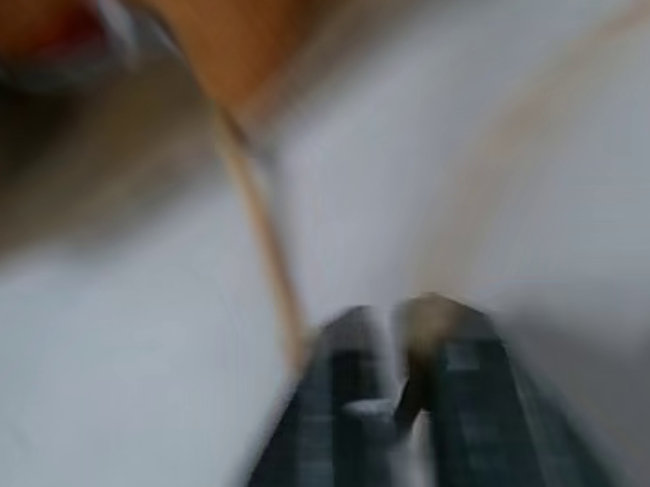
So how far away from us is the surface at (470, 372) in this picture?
~77 millimeters
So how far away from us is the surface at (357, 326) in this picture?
~88 millimeters
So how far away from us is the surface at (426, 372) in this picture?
~83 millimeters
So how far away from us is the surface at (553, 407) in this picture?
~73 millimeters
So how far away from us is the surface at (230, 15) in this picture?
~119 millimeters
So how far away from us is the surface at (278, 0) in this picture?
~120 millimeters
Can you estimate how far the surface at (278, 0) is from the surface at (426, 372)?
~69 millimeters
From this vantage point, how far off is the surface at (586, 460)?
~68 millimeters
